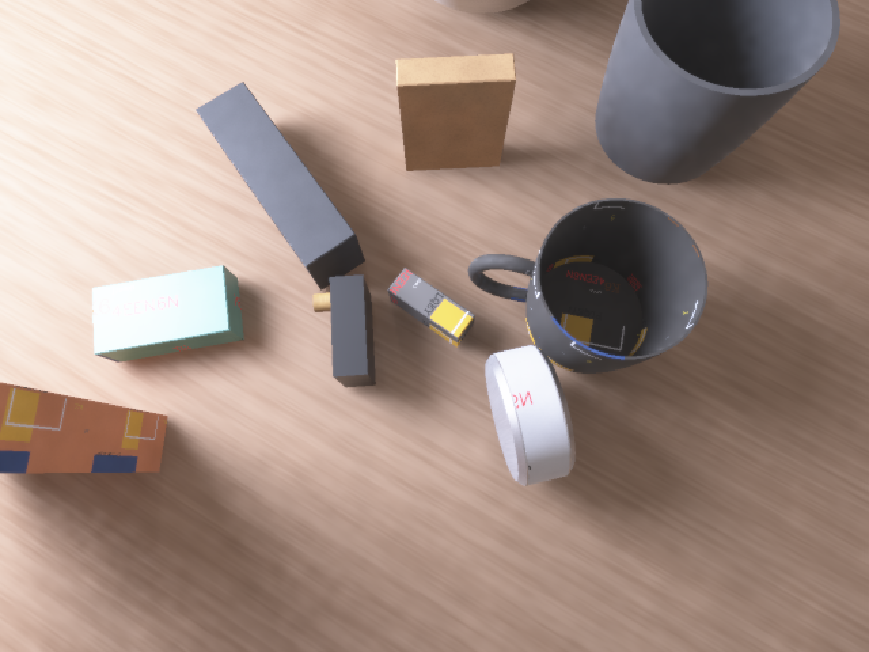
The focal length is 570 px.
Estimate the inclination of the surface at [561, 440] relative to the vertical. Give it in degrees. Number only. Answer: 60
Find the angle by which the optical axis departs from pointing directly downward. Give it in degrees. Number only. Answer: 14
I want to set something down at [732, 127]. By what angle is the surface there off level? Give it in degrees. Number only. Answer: 88
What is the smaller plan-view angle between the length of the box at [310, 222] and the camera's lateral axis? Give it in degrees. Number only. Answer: 54
